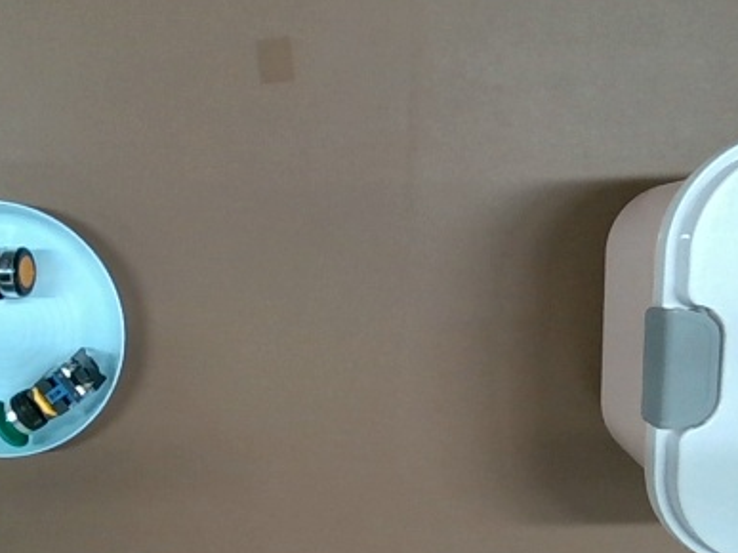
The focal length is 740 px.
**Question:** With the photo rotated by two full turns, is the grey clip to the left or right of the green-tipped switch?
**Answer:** right

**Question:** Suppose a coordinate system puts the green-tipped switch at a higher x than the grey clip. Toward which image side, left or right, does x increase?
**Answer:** left

